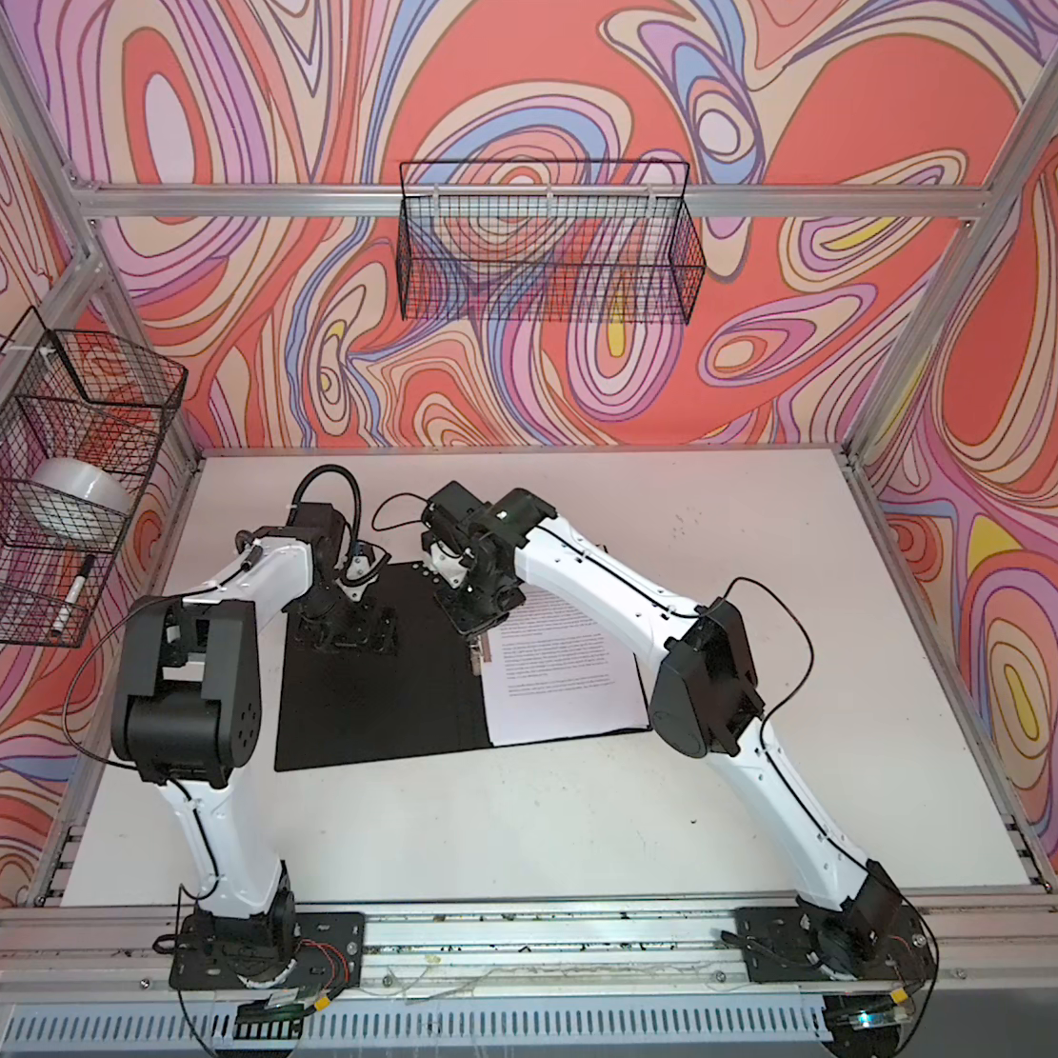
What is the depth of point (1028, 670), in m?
0.87
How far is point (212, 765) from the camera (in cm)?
51.4
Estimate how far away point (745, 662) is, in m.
0.63
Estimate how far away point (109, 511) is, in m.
0.72
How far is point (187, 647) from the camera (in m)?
0.56
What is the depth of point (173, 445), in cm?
121.7
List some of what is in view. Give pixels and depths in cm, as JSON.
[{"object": "white bowl in basket", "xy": [105, 504], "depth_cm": 72.1}]
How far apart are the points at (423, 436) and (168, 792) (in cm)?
81.3
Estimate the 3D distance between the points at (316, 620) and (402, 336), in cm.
49.7
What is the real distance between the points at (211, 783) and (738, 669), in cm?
45.0
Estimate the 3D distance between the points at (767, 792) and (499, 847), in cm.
33.8
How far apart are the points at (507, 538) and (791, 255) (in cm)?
67.9
